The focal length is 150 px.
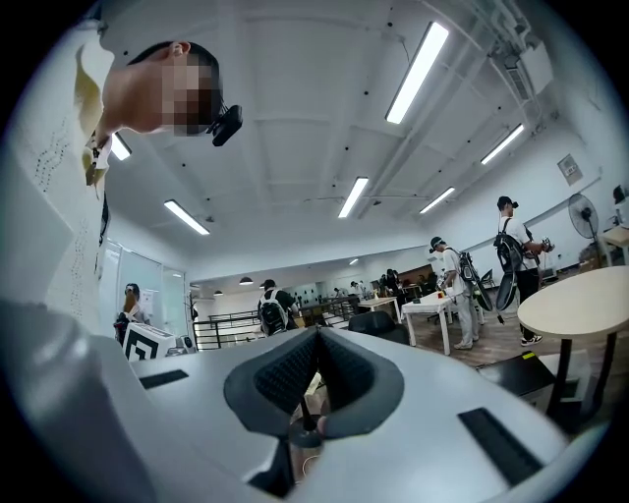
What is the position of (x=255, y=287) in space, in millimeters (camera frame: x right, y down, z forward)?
(-2568, 1465, 5945)

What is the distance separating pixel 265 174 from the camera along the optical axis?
309.6cm

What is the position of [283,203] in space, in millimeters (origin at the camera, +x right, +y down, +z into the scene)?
(-879, -1383, 3934)

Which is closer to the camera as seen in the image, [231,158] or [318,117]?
[318,117]

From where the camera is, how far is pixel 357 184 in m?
2.489

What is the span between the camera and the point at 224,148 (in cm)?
223.1

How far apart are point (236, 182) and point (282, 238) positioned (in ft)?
6.886

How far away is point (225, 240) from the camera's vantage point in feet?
13.955

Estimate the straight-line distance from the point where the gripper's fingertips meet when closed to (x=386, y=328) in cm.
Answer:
120.6

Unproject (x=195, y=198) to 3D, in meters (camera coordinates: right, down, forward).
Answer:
(-3.119, -1.416, 3.064)

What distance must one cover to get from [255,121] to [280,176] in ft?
4.586

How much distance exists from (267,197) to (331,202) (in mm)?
1925

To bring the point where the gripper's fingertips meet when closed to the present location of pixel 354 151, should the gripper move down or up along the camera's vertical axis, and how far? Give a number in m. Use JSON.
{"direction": "up", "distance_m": 2.303}

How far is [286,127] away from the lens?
2176mm

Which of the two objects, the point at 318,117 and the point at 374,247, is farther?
the point at 374,247

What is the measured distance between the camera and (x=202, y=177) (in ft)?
8.611

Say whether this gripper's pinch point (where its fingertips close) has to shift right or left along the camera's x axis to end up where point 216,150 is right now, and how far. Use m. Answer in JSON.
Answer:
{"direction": "left", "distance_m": 1.916}

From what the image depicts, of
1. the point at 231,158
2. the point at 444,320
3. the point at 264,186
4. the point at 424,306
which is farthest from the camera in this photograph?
the point at 264,186

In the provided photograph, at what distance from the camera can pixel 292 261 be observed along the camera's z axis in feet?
14.365

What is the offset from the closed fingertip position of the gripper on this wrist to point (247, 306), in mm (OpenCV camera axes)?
(-2881, 2200, 5625)

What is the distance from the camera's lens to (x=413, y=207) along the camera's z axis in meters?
4.944

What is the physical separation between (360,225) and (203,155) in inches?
192.22

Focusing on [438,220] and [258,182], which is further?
[438,220]

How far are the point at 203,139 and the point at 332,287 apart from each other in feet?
20.027

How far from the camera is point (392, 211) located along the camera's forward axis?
513.8 centimetres

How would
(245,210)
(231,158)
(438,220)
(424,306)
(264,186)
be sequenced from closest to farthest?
(424,306)
(231,158)
(264,186)
(245,210)
(438,220)

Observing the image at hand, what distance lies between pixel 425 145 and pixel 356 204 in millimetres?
2617
